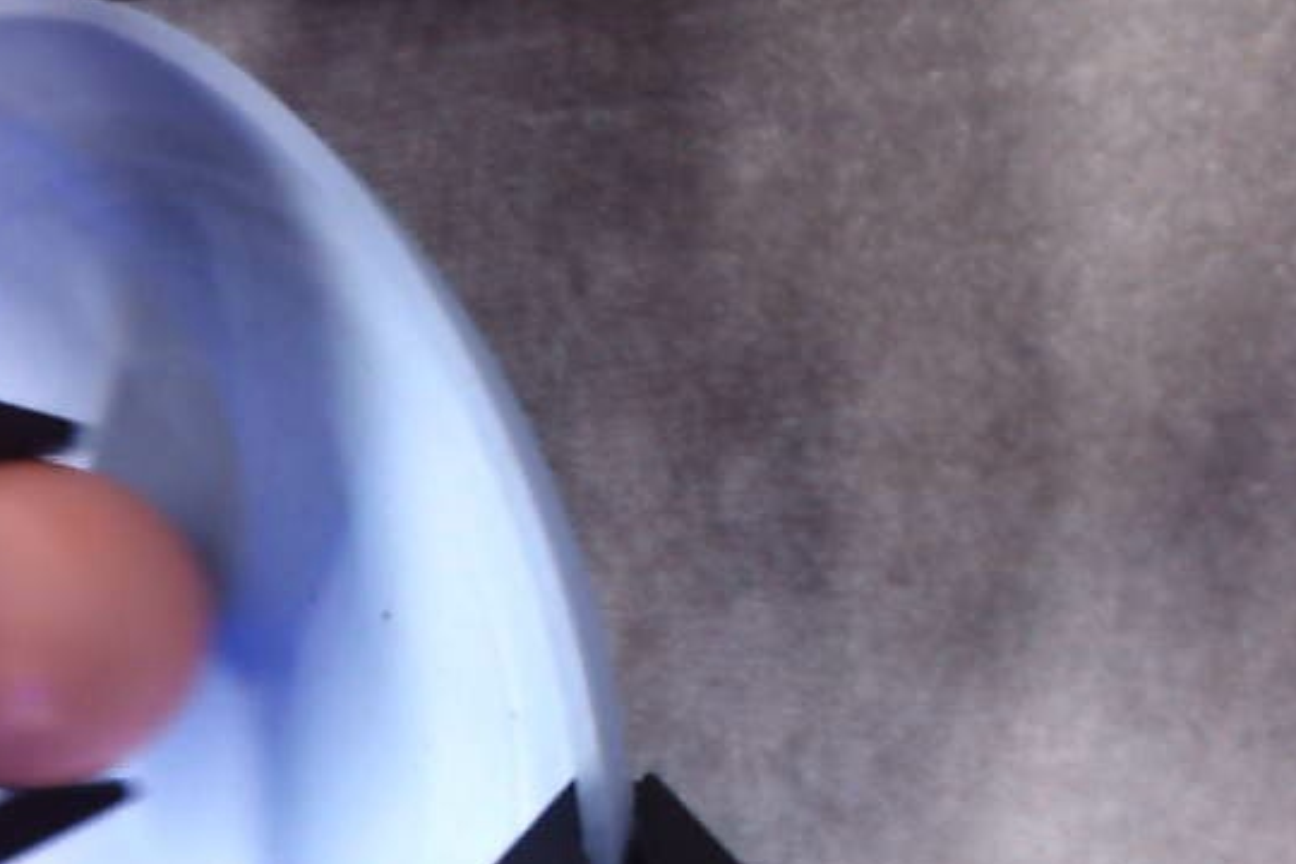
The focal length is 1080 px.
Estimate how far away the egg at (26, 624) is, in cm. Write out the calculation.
Real size ≈ 4.6 cm
Opposite edges: (26, 462), (26, 786)
Size in pixels = 786 - 462 = 324 px
Depth = focal length · real size / size in pixels = 1080 · 4.6 / 324 = 15.3 cm
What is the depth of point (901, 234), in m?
0.167
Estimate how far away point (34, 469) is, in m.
0.160
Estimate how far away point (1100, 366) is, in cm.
15.3
